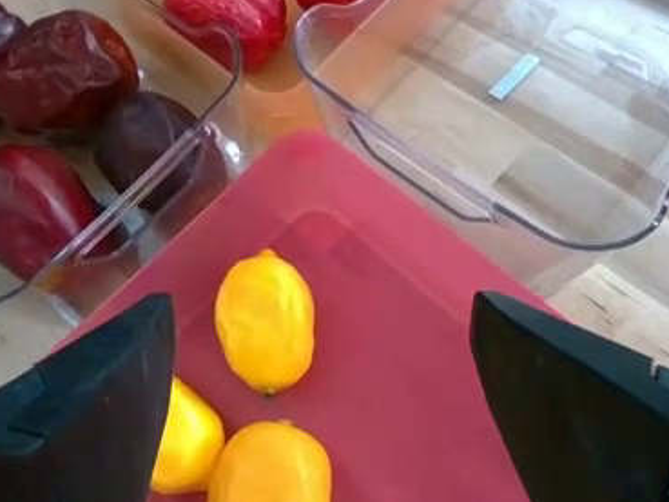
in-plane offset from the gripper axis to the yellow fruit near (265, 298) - left 1 inch; down 3 inches
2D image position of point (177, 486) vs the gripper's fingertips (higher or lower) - lower
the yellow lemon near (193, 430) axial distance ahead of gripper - 5 inches
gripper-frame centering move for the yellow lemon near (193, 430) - left 2 inches, down 5 inches
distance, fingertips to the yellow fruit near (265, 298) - 7 inches
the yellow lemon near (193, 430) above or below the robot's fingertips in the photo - below
